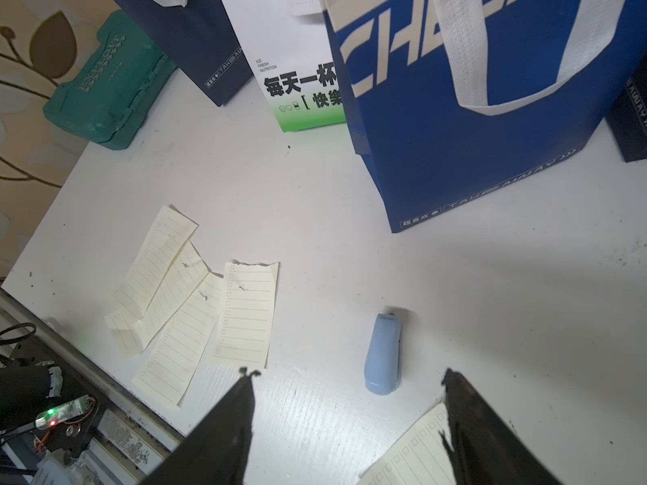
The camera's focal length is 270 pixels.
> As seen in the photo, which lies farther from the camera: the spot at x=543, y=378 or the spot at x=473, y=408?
The spot at x=543, y=378
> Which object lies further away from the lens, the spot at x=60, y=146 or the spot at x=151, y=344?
The spot at x=60, y=146
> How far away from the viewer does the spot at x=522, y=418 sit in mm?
203 mm
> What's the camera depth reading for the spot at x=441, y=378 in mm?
232 mm
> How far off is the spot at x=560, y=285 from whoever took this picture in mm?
218 mm
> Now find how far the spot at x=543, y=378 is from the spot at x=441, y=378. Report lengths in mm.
78 mm
